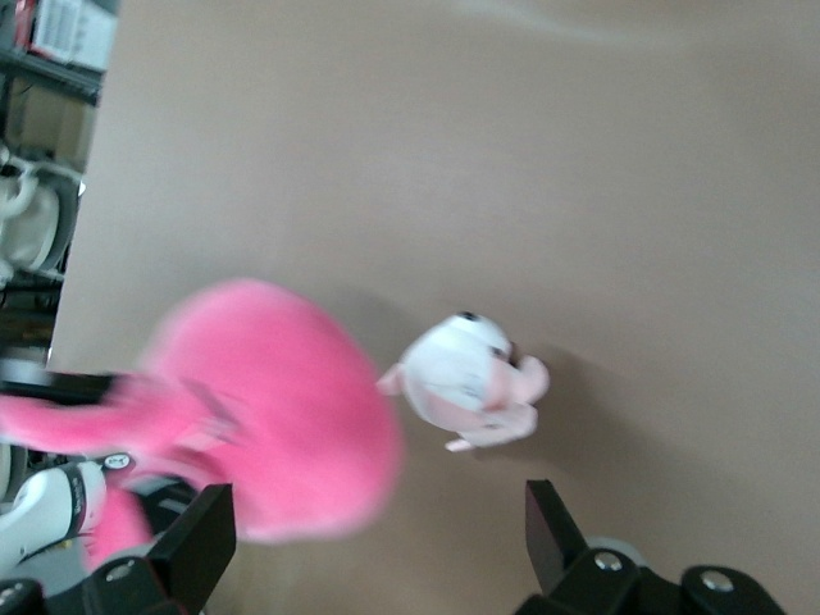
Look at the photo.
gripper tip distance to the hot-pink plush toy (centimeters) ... 23.8
